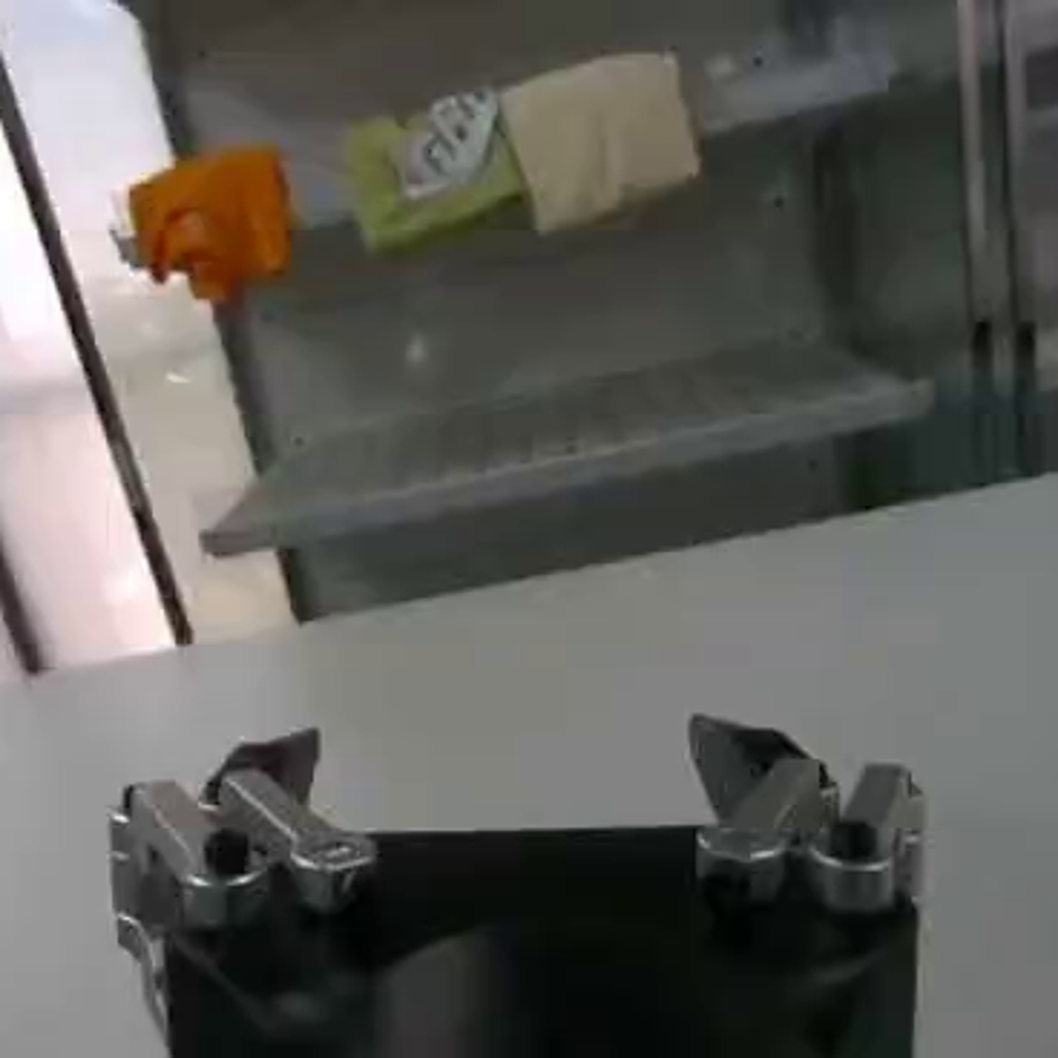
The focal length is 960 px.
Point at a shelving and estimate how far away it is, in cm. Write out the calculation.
Location: (421, 467)
Endpoints: (241, 504), (883, 373)
Apparent span = √((883 − 241)² + (504 − 373)²) = 655 px
Actual span ≈ 86.2 cm
Depth = focal length × actual span / apparent span = 960 × 86.2 / 655 = 126.3 cm
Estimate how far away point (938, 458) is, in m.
1.199
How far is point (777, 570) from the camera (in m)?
0.566
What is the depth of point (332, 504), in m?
1.198
